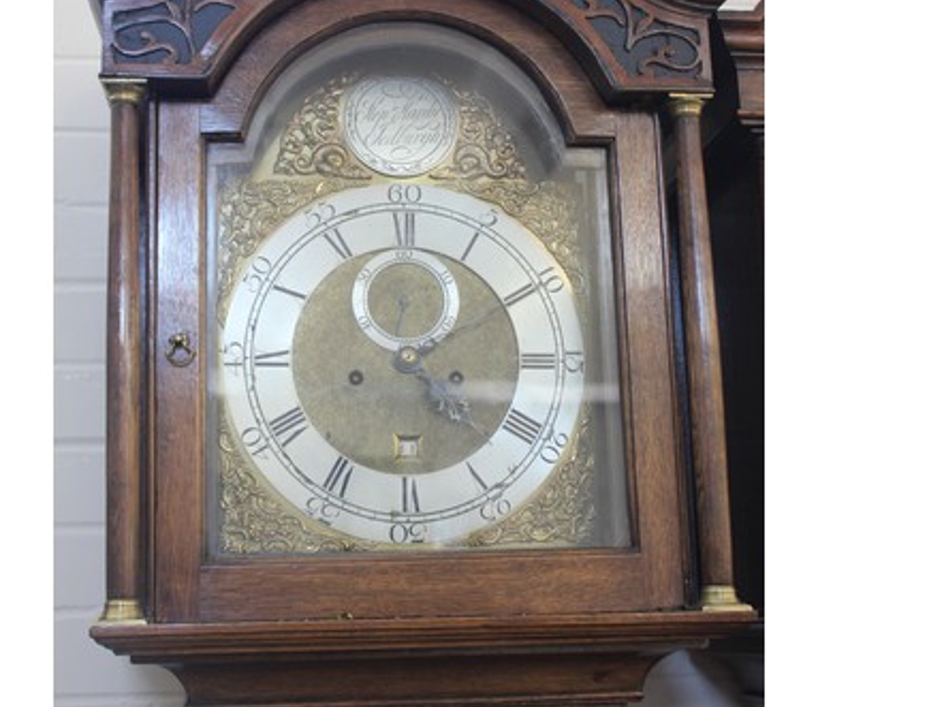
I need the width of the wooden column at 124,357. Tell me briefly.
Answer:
Just about 0.03m.
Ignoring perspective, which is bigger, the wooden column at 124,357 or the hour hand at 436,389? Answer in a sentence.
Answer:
The wooden column wins.
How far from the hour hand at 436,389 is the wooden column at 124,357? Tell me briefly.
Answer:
About 0.25m.
